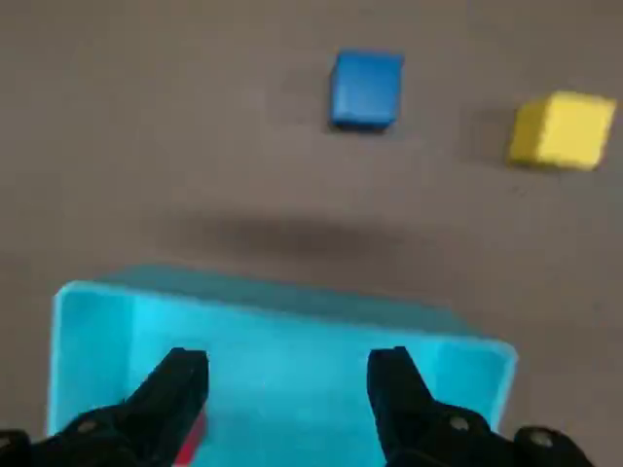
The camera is thirty-four centimetres above the table.
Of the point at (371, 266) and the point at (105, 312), the point at (371, 266) is lower.
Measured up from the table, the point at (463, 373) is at five centimetres.
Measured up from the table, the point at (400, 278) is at zero centimetres.
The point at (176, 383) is twenty-four centimetres above the table.
